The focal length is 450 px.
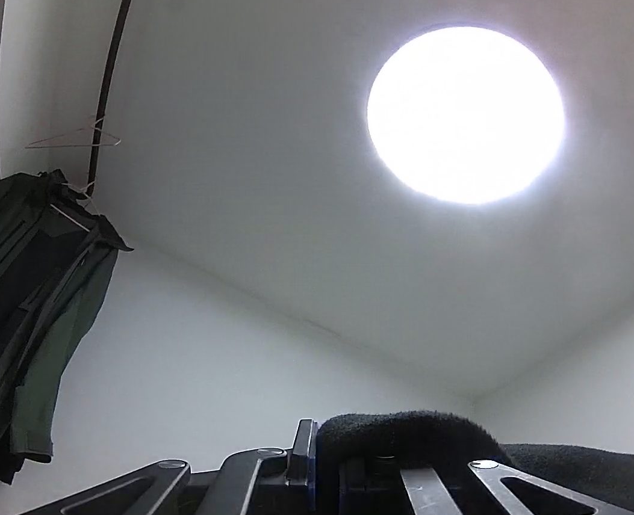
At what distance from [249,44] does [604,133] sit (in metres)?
1.039

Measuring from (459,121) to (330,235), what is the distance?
1.936 feet

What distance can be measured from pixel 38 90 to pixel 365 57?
102.2 centimetres

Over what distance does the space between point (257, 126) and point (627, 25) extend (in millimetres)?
1122

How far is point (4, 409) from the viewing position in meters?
0.861

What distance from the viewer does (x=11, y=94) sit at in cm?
104.1

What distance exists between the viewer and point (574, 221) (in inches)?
49.34

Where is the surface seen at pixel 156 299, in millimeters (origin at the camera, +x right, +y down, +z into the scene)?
(-591, 145, 1564)

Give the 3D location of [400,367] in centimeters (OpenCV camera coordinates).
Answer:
(35.0, 45.8, 181.8)

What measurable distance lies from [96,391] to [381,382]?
1.076 meters

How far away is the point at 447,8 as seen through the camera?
0.991 meters

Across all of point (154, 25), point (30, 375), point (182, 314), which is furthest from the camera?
point (182, 314)

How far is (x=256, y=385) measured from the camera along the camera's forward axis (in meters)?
1.507

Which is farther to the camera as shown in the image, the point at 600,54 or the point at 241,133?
the point at 241,133

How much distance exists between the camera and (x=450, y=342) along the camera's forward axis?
169.4cm

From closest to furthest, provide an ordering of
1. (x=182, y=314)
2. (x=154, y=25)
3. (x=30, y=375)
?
(x=30, y=375), (x=154, y=25), (x=182, y=314)

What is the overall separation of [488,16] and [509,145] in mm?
374

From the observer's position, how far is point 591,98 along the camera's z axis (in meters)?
1.010

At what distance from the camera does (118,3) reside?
111.3 centimetres

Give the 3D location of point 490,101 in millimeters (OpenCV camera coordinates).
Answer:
(461, -435, 1097)

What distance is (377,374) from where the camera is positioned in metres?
1.743

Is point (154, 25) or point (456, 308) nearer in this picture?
point (154, 25)
